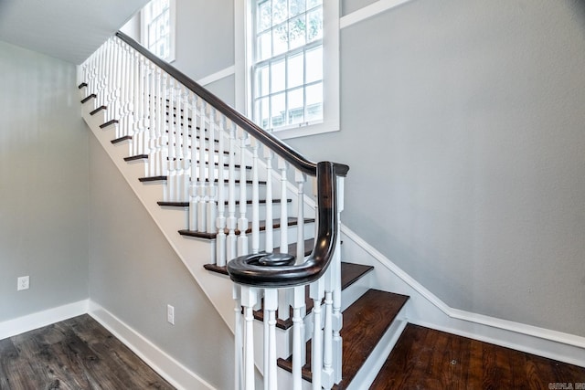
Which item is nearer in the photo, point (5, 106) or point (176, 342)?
point (176, 342)

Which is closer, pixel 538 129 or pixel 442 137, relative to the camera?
pixel 538 129

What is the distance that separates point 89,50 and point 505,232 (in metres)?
3.47

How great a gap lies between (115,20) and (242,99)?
1.20m

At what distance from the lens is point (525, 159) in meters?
1.55

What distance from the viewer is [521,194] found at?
1.55 m

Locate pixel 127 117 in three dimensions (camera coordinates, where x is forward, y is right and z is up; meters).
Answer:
(2.10, -1.30, 0.61)

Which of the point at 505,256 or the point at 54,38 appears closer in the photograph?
the point at 505,256

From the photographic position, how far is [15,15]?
1812 millimetres

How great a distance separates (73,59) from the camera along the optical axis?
8.24 ft

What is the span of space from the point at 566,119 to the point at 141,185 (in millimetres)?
2661

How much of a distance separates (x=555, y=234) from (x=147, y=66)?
2.83 metres

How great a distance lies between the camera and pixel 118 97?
7.21 ft

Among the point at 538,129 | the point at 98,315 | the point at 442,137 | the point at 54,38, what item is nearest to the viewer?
the point at 538,129

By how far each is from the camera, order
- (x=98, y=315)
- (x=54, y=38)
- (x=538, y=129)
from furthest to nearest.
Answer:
(x=98, y=315)
(x=54, y=38)
(x=538, y=129)

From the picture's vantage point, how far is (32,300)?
2.34 m

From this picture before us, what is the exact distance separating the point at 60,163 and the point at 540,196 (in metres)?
3.73

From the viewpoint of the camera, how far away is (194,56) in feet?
10.8

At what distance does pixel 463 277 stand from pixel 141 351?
2.37m

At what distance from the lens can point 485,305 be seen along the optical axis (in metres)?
1.66

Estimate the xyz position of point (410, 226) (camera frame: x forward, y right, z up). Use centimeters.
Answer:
(192, 85, -23)

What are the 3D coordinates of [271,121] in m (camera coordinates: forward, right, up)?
(2.70, -0.21, 0.74)

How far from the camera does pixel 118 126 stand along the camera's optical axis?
2203 millimetres
